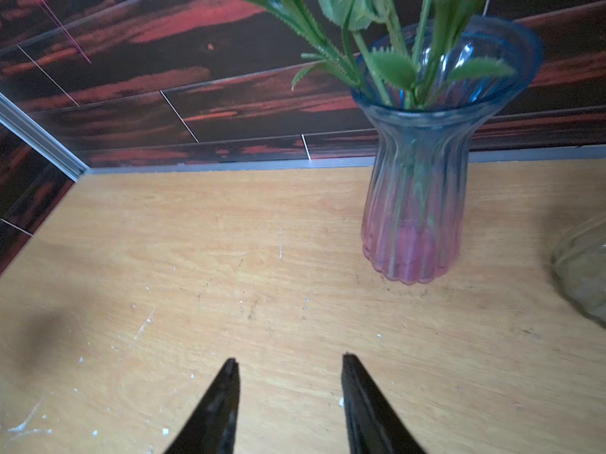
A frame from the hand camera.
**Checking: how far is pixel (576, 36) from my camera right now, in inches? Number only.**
10.8

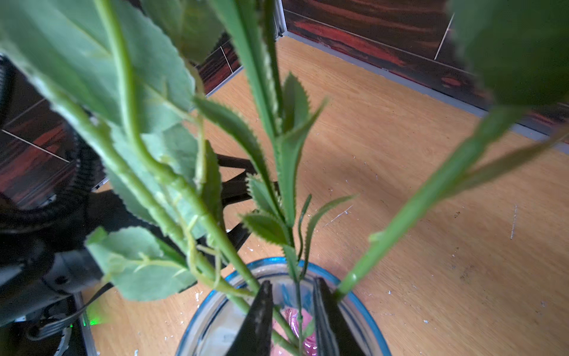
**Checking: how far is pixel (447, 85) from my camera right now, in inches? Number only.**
15.3

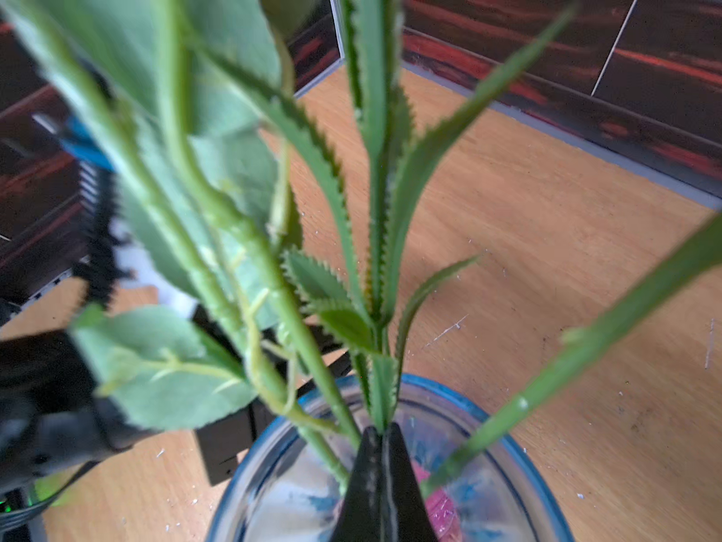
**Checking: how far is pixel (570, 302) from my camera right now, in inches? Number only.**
12.1

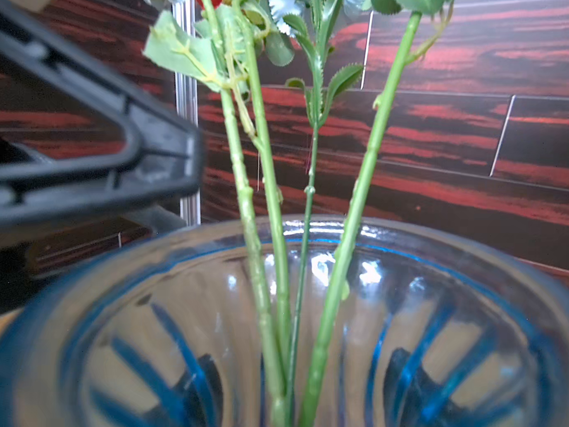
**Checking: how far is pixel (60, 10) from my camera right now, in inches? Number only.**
19.5

